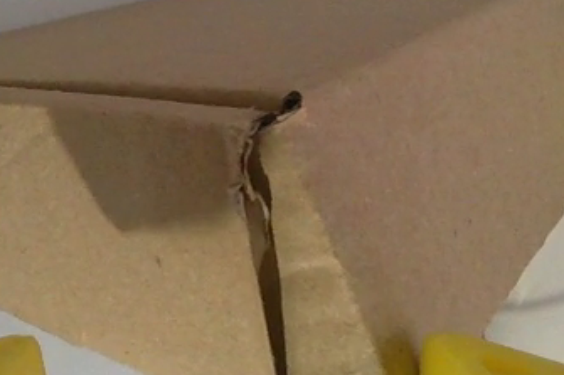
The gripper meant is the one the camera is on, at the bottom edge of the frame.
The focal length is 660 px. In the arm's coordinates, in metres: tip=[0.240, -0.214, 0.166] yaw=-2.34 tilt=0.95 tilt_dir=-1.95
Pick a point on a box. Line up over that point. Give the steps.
Box: pixel (184, 157)
Spot straight below the gripper: (206, 359)
Offset right in the image ≈ -0.002 m
Offset up in the image ≈ 0.030 m
Image right, in the arm's axes = (cos(yaw), sin(yaw)) = (cos(-2.34), sin(-2.34)) = (-0.696, -0.718)
Image up, in the arm's axes = (-sin(yaw), cos(yaw)) = (0.718, -0.696)
Move = offset right × image right + offset up × image up = -0.002 × (-0.696, -0.718) + 0.030 × (0.718, -0.696) = (0.023, -0.019) m
Goal = tip + move = (0.240, -0.214) + (0.023, -0.019) = (0.263, -0.233) m
Length of the move = √(0.023² + (-0.019)²) = 0.030 m
Lined up already (within 0.02 m)? 0.030 ≥ 0.02, so no
